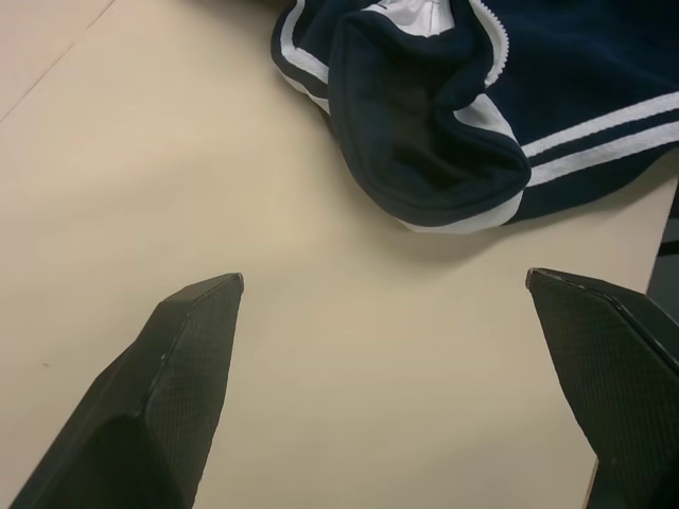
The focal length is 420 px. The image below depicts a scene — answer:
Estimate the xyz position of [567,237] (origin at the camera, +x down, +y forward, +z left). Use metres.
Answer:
(-0.010, 0.217, -0.119)

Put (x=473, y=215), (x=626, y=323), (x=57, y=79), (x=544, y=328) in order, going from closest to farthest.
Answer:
1. (x=626, y=323)
2. (x=544, y=328)
3. (x=473, y=215)
4. (x=57, y=79)

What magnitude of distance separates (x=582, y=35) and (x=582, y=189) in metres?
0.10

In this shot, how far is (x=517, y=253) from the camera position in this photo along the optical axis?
0.21 m

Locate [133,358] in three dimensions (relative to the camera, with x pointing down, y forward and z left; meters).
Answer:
(0.016, 0.064, 0.032)

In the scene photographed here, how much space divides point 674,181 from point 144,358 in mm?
272

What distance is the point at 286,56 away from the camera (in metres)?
0.23

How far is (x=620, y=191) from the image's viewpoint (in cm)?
22.5

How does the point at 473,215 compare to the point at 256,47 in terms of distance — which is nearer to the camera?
the point at 473,215

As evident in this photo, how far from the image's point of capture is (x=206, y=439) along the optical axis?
75mm

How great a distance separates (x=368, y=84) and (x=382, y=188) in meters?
0.06

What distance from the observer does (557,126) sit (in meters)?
0.22

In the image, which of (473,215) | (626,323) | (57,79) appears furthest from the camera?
(57,79)

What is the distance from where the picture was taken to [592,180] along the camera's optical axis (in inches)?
8.23

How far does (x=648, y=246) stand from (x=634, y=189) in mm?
33

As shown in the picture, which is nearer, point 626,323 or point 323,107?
point 626,323

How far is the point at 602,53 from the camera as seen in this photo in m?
0.23

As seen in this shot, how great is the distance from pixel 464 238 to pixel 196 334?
0.17 meters

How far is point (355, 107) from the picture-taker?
0.20m

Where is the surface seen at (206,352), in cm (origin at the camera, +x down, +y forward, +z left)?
(1.8, 7.6, 2.4)

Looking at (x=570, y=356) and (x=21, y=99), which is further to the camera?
(x=21, y=99)

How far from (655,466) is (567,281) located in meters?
0.04

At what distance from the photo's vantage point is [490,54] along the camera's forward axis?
0.21 metres
